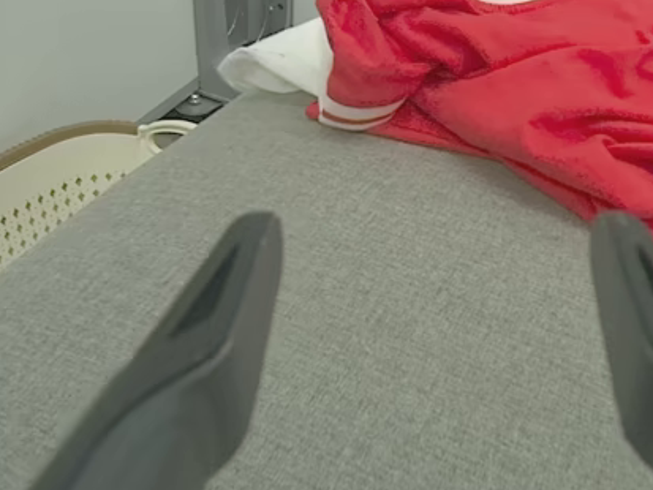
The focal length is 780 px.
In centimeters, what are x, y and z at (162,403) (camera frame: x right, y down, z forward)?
(-1.6, 1.5, 7.7)

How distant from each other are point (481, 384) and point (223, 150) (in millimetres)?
169

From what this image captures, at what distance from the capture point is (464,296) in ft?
0.89

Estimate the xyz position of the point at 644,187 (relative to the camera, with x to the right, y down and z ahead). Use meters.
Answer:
(0.120, -0.022, 0.280)

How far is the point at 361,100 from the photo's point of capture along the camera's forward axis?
33.0cm

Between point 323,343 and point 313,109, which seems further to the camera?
point 313,109

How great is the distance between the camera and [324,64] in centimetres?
36.4

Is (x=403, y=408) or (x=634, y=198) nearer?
(x=403, y=408)

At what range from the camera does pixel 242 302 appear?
0.09 meters

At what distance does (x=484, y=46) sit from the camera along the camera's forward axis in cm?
32.5

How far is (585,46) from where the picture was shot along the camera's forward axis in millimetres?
323

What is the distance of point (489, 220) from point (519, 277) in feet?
0.11

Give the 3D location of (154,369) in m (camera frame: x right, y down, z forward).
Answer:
(-0.017, 0.013, 0.082)

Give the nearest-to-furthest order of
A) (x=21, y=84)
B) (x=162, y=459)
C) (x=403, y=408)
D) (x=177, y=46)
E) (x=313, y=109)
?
(x=162, y=459)
(x=403, y=408)
(x=313, y=109)
(x=21, y=84)
(x=177, y=46)

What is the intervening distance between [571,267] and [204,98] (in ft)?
2.44

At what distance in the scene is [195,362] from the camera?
8.2cm

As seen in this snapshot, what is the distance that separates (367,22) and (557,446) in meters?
0.19

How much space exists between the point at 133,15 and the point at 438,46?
0.54m

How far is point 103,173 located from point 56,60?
11.0 cm

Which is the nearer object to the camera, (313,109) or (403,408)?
(403,408)

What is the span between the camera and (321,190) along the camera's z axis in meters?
0.32

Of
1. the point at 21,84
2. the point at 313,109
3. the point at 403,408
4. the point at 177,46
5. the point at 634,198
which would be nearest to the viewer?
the point at 403,408

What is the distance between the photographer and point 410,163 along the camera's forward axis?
332mm
